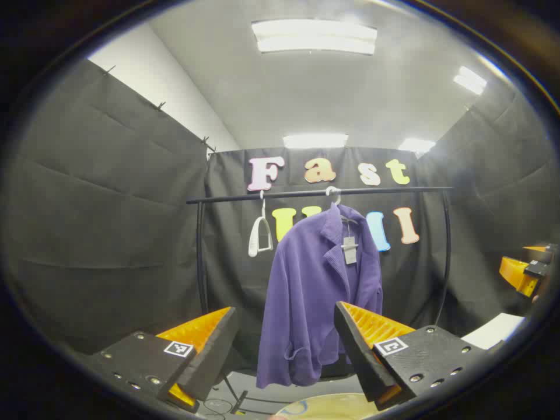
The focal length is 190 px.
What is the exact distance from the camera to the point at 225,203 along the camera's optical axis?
126.7 cm

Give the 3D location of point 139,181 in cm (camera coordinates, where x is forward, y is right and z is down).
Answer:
(77.2, -74.7, -17.7)

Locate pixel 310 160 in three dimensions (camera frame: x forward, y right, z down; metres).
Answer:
(1.396, 0.235, -0.443)

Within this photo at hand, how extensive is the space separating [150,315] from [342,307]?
102.0 cm

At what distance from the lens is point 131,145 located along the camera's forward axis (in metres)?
0.705

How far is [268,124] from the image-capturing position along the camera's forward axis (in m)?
2.720

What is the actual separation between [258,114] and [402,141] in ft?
8.232

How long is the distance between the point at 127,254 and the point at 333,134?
127.45 inches

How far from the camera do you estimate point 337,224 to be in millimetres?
447

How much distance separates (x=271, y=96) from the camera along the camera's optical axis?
2.074m

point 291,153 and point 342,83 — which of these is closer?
point 291,153

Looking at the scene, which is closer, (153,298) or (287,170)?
(153,298)

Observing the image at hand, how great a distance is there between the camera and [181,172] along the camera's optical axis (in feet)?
3.678

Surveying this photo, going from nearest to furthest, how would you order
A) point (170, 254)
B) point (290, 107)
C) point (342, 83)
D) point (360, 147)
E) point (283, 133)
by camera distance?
1. point (170, 254)
2. point (360, 147)
3. point (342, 83)
4. point (290, 107)
5. point (283, 133)

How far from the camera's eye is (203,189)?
1344mm

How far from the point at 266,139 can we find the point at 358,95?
1.864 m

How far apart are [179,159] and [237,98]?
1.638 metres

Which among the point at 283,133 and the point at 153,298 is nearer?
the point at 153,298

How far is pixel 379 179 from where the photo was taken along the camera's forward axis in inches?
46.66

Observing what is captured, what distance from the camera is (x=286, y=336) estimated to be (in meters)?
0.339

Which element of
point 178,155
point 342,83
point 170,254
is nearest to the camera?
point 170,254

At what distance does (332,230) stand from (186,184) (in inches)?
42.77

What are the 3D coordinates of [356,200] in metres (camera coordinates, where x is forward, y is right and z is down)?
(1.126, 0.493, -0.067)
